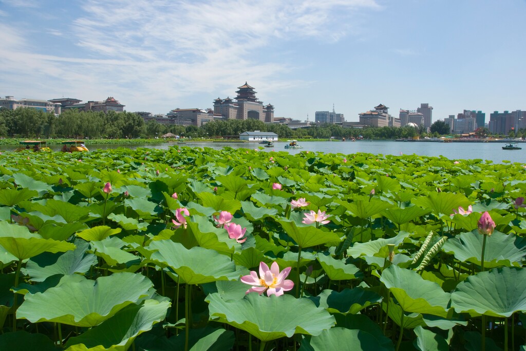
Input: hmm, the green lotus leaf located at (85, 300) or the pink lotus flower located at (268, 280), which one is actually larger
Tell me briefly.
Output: The green lotus leaf is bigger in reality.
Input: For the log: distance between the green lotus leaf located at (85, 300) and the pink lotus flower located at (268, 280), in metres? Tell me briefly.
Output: About 0.70 meters, straight-line.
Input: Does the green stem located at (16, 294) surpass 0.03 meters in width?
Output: no
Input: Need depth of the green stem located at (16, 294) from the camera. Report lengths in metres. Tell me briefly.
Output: Looks like 1.78 meters.
